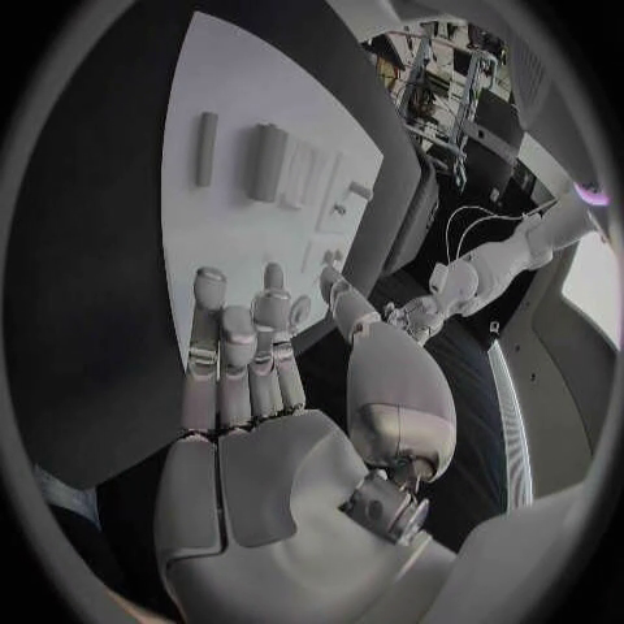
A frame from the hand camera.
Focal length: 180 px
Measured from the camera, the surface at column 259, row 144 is 12.8 centimeters away.
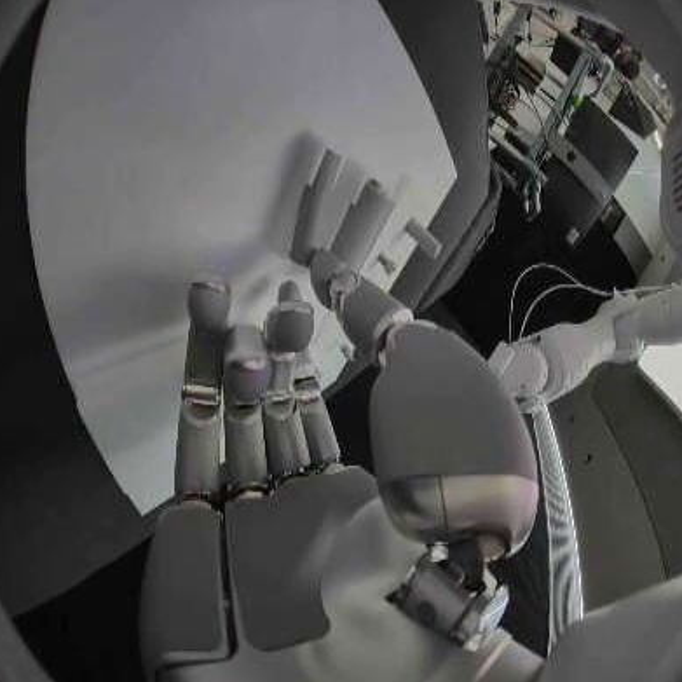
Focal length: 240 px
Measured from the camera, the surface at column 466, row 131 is 22.4 centimeters away.
